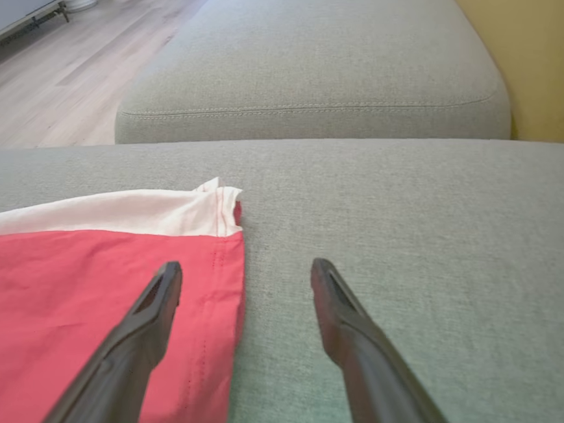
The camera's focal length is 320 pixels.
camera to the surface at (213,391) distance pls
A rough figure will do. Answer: 13 cm
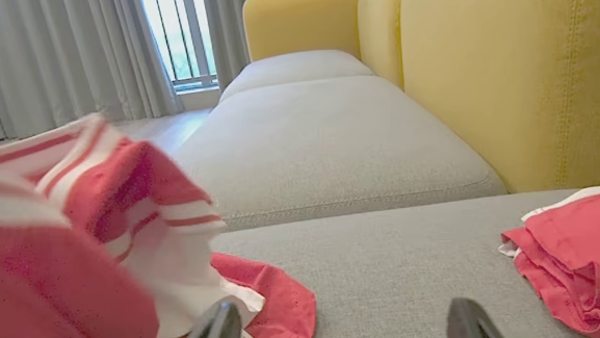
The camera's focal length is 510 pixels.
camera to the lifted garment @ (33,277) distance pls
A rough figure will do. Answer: 22 cm
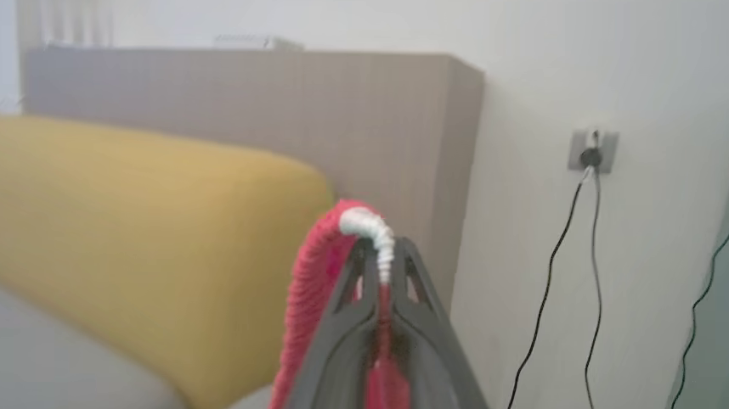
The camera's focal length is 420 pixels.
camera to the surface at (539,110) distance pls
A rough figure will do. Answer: 91 cm
